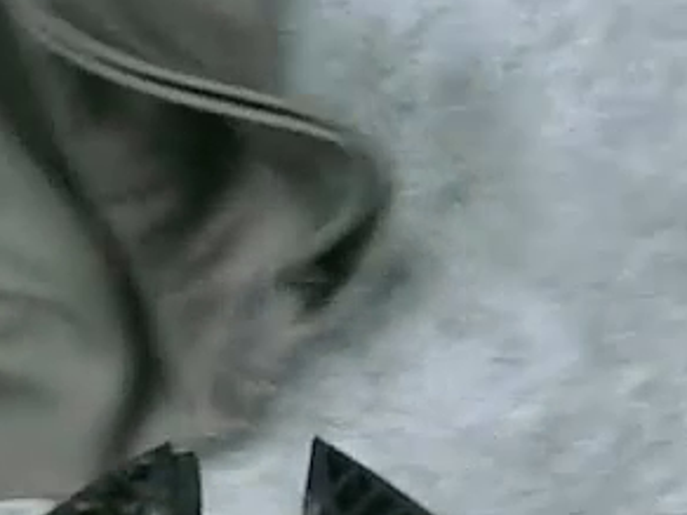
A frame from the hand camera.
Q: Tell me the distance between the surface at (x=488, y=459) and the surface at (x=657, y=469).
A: 3.4 centimeters
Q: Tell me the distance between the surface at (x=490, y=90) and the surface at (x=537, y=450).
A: 7.2 centimeters
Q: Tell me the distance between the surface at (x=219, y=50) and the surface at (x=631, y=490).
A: 11.9 centimeters
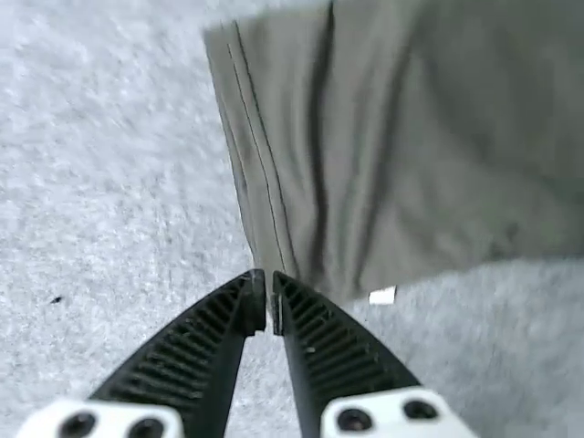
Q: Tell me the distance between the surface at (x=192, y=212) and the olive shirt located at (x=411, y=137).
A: 13.0 centimeters
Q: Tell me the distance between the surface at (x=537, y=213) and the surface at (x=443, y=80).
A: 8.9 centimeters
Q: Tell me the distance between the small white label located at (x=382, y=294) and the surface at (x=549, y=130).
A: 12.5 centimeters
